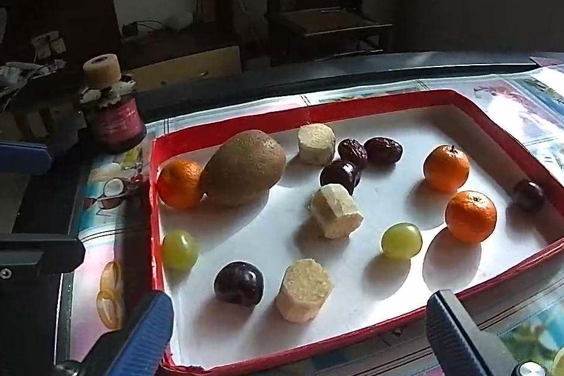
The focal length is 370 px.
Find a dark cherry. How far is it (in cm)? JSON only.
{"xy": [240, 283], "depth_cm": 19.4}
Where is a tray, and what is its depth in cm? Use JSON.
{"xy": [219, 341], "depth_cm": 19.1}
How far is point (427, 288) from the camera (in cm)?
21.3
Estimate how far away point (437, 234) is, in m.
0.244
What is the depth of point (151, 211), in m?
0.223
